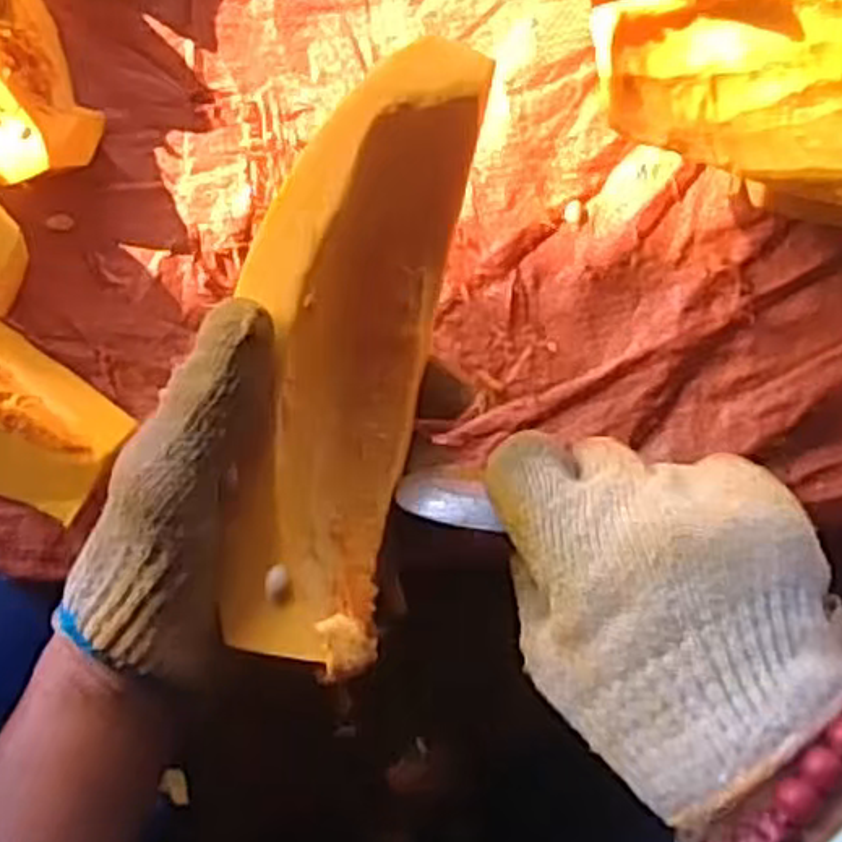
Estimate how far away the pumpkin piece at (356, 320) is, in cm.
34.8
